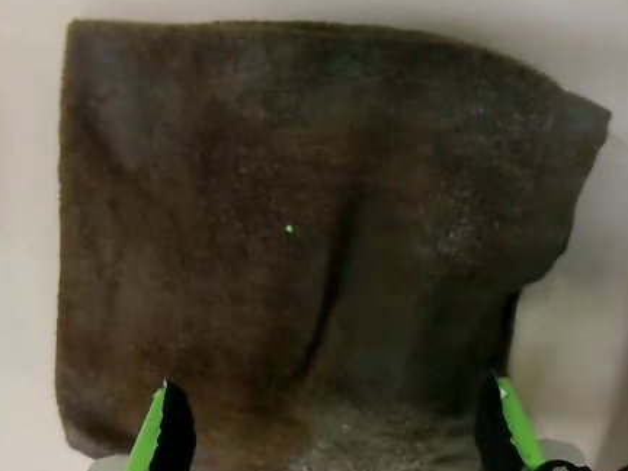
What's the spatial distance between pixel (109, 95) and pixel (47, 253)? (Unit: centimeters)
Around 7.1 centimeters.
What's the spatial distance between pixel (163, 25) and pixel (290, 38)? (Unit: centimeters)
Around 4.4 centimeters.
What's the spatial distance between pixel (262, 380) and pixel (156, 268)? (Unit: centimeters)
Around 5.1 centimeters.
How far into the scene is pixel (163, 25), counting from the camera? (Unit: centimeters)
Around 15.4 centimeters.
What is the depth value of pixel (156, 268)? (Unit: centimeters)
Around 16.9 centimeters.
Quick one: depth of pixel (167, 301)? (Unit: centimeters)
Around 17.1 centimeters.
